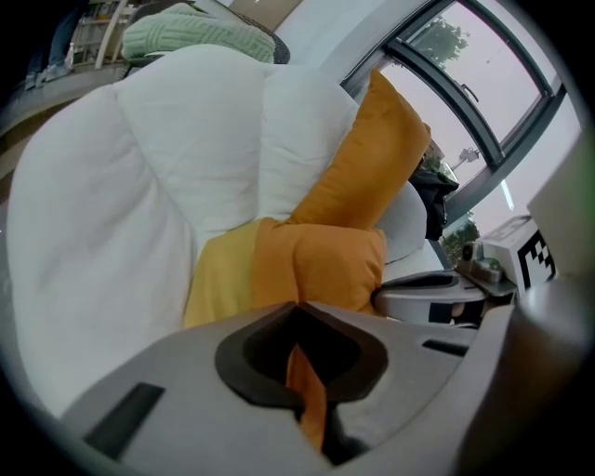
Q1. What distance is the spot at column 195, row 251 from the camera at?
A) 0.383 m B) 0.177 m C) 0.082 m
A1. B

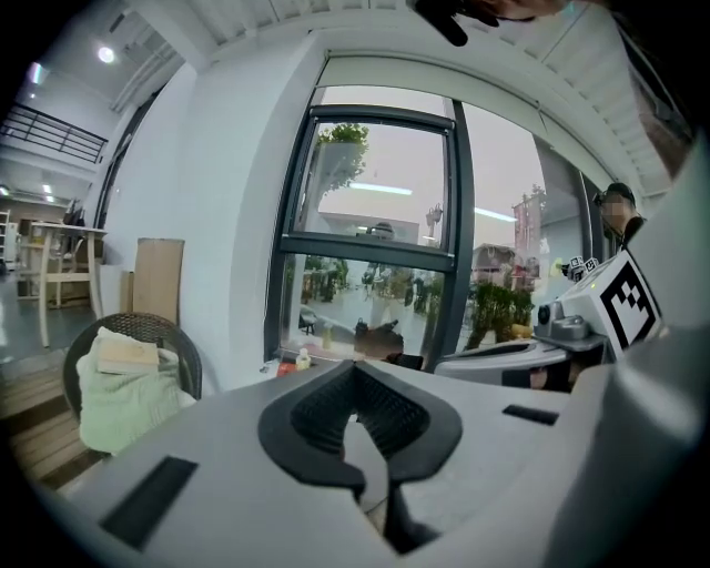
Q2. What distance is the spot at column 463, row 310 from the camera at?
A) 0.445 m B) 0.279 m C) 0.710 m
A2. C

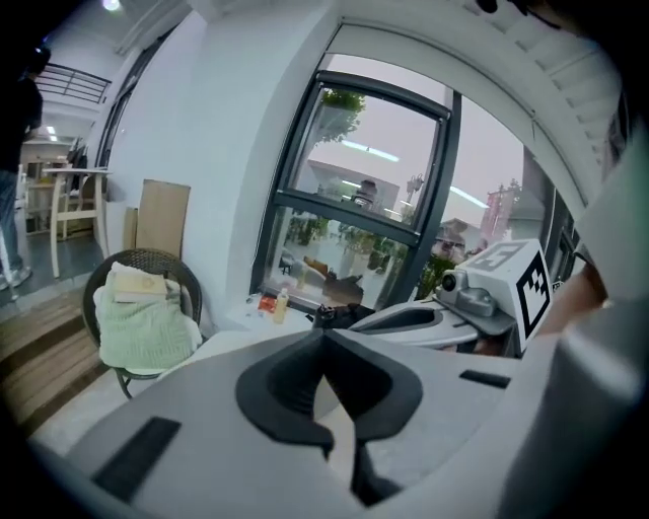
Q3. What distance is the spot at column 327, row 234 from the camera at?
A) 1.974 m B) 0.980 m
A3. B

